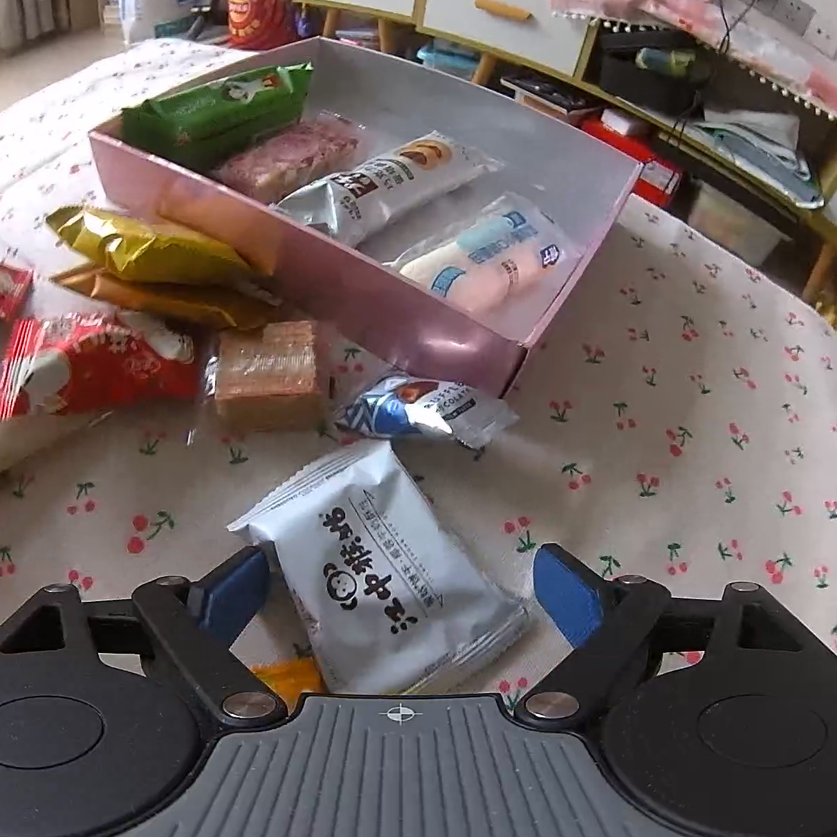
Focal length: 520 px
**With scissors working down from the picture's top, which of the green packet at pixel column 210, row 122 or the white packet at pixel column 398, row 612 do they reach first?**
the green packet

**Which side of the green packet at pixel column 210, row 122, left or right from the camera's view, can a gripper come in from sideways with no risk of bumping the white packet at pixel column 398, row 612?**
left

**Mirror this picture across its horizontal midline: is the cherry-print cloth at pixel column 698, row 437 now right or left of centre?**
right

